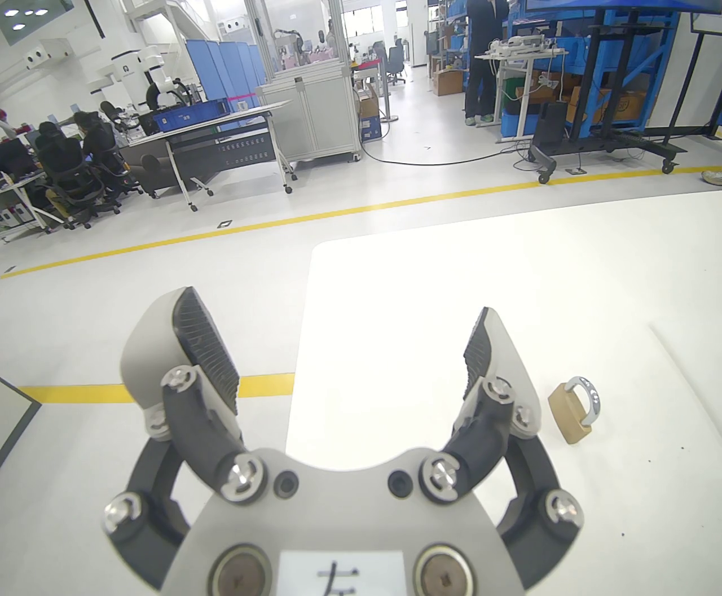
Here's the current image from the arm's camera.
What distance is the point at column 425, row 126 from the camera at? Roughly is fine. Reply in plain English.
Looking through the camera, the point at column 425, row 126 is about 12 ft away.
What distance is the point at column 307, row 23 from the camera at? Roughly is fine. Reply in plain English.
Looking through the camera, the point at column 307, row 23 is about 8 ft away.
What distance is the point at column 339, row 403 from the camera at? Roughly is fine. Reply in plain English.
Looking through the camera, the point at column 339, row 403 is about 1 ft away.
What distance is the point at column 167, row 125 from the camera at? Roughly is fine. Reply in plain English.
Looking through the camera, the point at column 167, row 125 is about 7 ft away.
